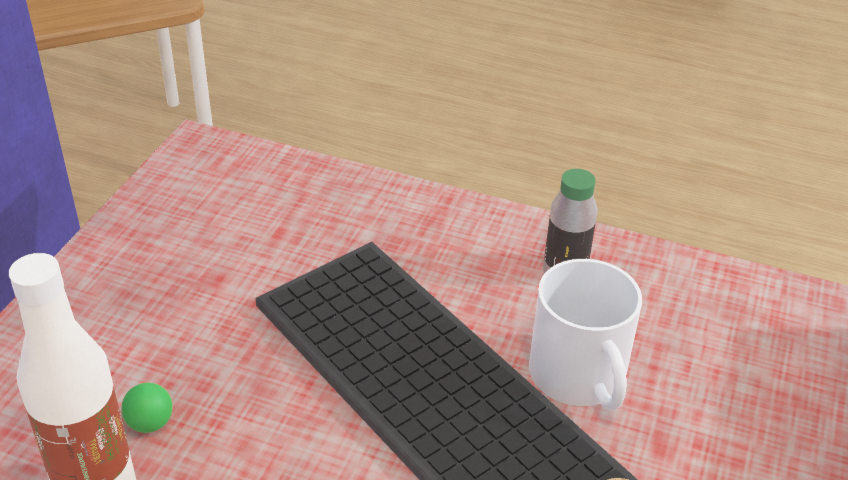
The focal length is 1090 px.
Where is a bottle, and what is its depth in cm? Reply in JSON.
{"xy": [571, 219], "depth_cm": 97.2}
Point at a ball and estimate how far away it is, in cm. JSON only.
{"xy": [146, 407], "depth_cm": 85.4}
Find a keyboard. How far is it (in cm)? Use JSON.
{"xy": [427, 377], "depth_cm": 90.9}
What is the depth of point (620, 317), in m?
0.929
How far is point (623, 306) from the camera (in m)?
0.919
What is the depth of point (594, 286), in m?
0.930
